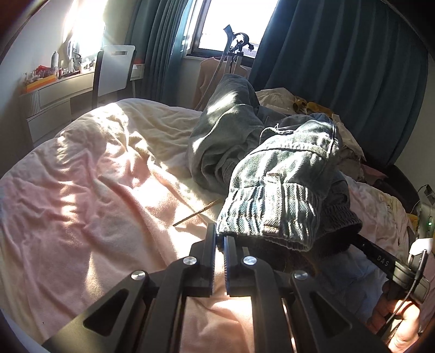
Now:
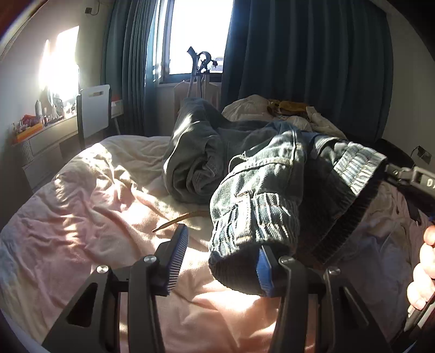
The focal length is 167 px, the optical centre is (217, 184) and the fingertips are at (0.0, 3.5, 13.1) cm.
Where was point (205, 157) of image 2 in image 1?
[244, 146]
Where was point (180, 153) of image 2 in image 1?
[217, 134]
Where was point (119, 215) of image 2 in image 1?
[131, 192]
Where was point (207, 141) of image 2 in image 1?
[252, 131]
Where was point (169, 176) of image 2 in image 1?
[198, 158]
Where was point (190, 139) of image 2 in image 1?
[233, 123]
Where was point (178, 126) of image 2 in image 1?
[215, 102]
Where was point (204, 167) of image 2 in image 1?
[240, 156]
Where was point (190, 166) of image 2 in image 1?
[225, 152]
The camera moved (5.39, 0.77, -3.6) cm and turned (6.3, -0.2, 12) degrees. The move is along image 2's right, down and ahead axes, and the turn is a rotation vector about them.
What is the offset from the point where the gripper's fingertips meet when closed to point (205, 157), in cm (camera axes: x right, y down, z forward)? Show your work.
Match in image 1: (244, 146)
Lens distortion: small
Without the rotation = (244, 146) rotated by (-6.3, 0.2, -12) degrees = (238, 160)
Parallax in x = 238 − 205 = 33 px
Pixels from centre = 238 − 217 = 21 px
Depth = (focal length × move right − pixels from centre × move ahead) / parallax = (167 × 5.39 − 21 × (-3.6)) / 33 = (900.13 − (-75.6)) / 33 = 975.73 / 33 = 29.6 cm
Right of the camera = (x − centre x) × depth / focal length = (205 − 217) × 29.6 / 167 = -2.1 cm
Down from the camera = (y − centre y) × depth / focal length = (157 − 184) × 29.6 / 167 = -4.8 cm
Offset = (right, down, depth) − fingertips = (-2.1, -4.8, 29.6) − (0.0, 3.5, 13.1) = (-2.1, -8.3, 16.5) cm
Would closing now pinch that exact spot? no
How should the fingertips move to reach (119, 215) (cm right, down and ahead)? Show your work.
Match in image 1: (131, 192)
Lens distortion: too large to triangulate
Estimated depth ≈ 25.3 cm
Right of the camera ≈ -17.1 cm
Down from the camera ≈ 5.3 cm
Offset = (right, down, depth) − fingertips = (-17.1, 5.3, 25.3) − (0.0, 3.5, 13.1) = (-17.1, 1.8, 12.2) cm
Would closing now pinch that exact spot? no
